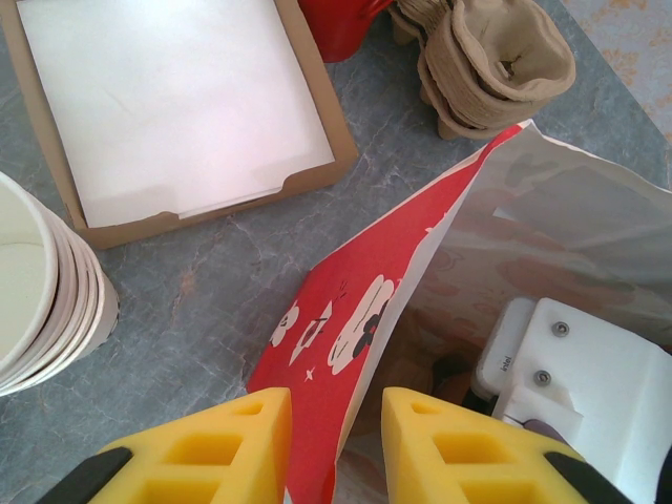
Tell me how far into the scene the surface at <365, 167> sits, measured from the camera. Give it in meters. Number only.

0.387

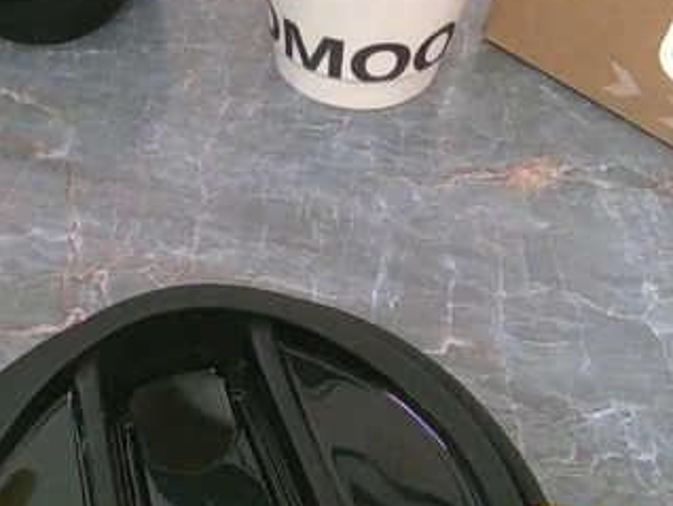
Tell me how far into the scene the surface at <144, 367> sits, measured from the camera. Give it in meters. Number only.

0.103

